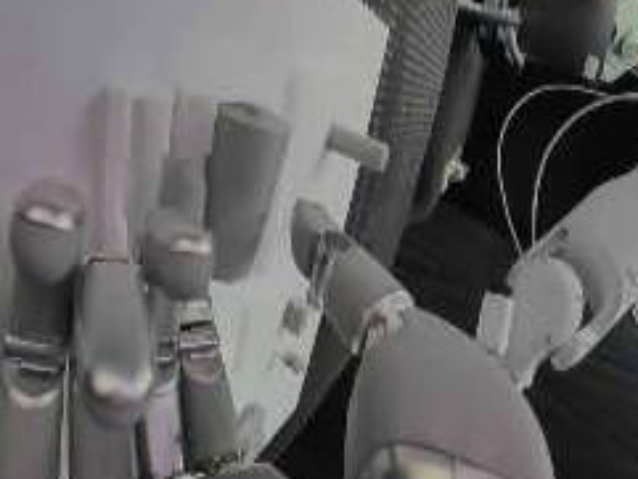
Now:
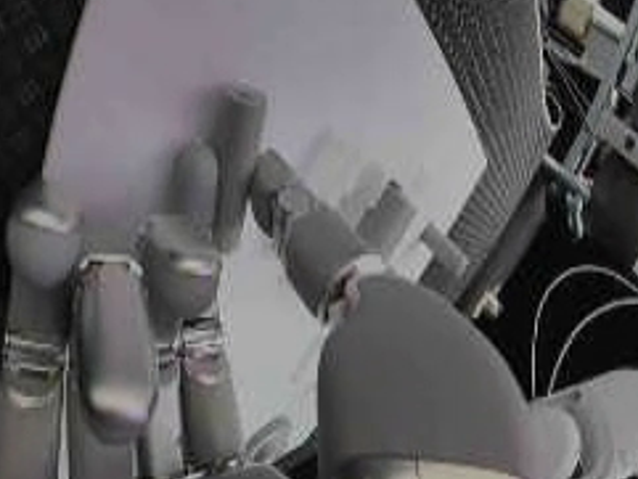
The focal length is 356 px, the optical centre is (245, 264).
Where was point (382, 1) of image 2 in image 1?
out of view
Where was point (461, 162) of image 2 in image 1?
[352, 43]
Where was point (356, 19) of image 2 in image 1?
out of view
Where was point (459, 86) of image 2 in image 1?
out of view
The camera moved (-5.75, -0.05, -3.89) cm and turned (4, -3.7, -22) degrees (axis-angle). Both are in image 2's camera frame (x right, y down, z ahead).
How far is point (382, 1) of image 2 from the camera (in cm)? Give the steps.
Same point in image 1: out of view, so can't triangulate
Depth: about 13.2 cm
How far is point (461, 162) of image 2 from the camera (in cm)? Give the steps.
Same point in image 1: (352, 43)
Lens distortion: too large to triangulate
Depth: about 27.9 cm
